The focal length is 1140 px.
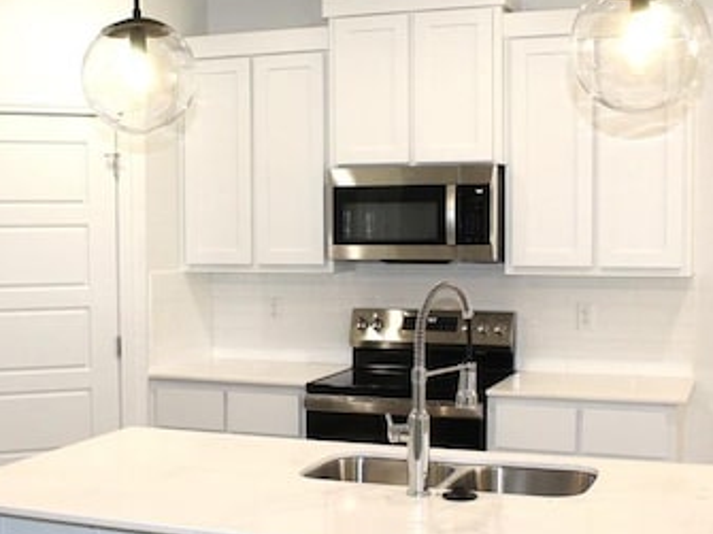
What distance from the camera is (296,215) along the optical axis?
194 inches

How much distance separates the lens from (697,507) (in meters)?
2.54

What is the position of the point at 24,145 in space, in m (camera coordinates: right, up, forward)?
(-1.35, 0.49, 4.61)

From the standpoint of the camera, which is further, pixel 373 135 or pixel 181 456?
pixel 373 135

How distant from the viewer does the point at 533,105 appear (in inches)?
180

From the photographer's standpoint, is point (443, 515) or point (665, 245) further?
point (665, 245)

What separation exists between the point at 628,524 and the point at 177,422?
275 cm

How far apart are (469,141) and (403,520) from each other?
7.93 ft

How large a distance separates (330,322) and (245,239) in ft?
1.83

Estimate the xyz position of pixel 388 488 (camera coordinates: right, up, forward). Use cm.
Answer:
(8, -54, 277)

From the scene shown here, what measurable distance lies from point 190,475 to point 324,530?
61 centimetres

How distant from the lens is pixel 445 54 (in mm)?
4621

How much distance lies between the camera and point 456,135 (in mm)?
4619

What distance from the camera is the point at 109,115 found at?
9.54ft

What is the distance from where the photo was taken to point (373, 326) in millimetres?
5042

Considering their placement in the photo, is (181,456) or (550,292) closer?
(181,456)

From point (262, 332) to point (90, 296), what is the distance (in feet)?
3.04

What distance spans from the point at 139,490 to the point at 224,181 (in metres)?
2.52

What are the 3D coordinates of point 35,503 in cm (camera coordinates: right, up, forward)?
(-74, -54, 257)

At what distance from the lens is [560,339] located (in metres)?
4.87

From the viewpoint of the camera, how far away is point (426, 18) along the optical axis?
4.64 metres

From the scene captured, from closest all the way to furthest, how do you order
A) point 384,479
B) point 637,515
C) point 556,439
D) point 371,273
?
point 637,515 < point 384,479 < point 556,439 < point 371,273

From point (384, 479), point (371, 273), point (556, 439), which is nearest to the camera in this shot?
point (384, 479)
